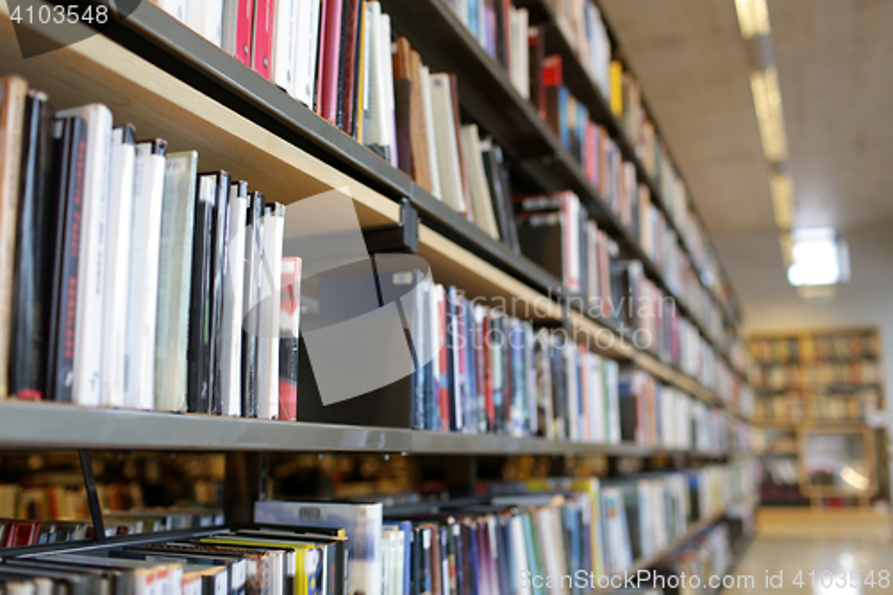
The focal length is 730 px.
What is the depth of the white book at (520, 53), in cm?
185.3
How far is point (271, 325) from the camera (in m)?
0.806
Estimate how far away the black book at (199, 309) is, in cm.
71.0
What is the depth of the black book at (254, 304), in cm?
78.6
